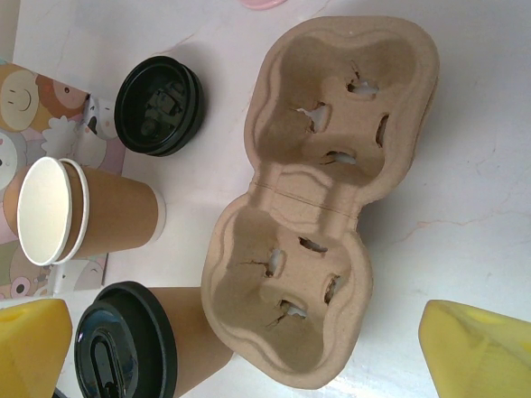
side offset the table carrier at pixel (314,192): Right: 0.039 metres.
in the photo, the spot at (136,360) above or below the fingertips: Below.
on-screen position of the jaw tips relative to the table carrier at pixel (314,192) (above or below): Below.
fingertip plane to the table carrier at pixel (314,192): 0.109 metres.
